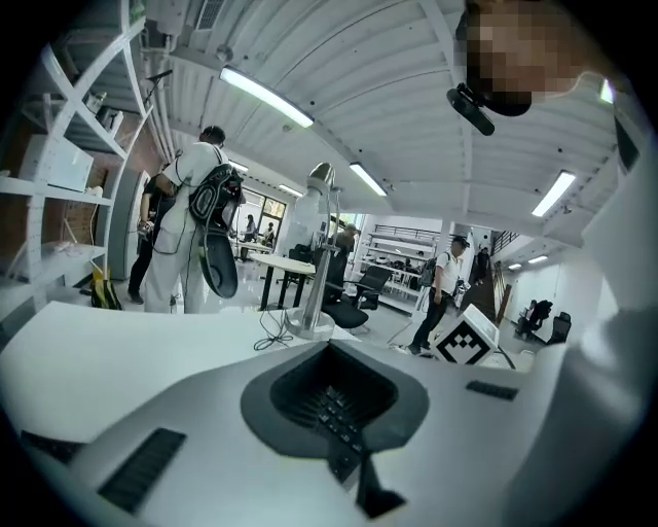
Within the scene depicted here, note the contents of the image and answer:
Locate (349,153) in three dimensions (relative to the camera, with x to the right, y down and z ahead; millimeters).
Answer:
(386, -1910, 2359)

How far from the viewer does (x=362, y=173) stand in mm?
2386

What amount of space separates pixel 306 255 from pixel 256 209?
2.624 meters

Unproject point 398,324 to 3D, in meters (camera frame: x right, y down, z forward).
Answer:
(1.350, 1.166, 2.661)

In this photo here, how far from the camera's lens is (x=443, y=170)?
2.007 m

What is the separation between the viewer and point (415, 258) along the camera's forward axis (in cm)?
348.6

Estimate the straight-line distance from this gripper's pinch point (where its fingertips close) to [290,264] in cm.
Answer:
176.8

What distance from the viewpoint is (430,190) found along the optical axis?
9.057 feet

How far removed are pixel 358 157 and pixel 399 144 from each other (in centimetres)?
82.5

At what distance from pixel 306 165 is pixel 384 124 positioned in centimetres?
199.9

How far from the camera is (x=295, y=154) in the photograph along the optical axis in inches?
109.47

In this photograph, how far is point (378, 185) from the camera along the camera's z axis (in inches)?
105.20

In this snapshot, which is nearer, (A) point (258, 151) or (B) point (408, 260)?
(A) point (258, 151)

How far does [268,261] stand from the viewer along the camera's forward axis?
1575 mm

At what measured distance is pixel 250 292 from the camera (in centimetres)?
260.1

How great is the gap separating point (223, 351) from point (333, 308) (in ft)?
4.241

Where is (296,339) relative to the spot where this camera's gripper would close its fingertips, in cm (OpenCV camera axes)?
(-8.5, 13.9, 25.5)

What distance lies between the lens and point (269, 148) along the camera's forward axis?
8.710 feet

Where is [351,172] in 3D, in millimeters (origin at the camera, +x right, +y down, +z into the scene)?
(520, -1957, 3032)

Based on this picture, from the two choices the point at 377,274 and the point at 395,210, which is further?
the point at 395,210

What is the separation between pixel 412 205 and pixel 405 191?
72.9 cm

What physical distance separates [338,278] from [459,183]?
284.9 centimetres

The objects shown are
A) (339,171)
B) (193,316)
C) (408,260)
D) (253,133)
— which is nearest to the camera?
(193,316)

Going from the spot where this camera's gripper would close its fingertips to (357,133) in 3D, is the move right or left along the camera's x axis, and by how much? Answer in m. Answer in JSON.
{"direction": "right", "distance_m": 0.442}

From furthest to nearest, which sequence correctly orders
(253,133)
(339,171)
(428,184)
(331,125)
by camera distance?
(339,171)
(428,184)
(253,133)
(331,125)

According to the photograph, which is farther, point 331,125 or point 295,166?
point 295,166

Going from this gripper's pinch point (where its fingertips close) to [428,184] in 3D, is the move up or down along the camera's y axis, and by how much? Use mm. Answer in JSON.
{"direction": "up", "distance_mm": 1626}
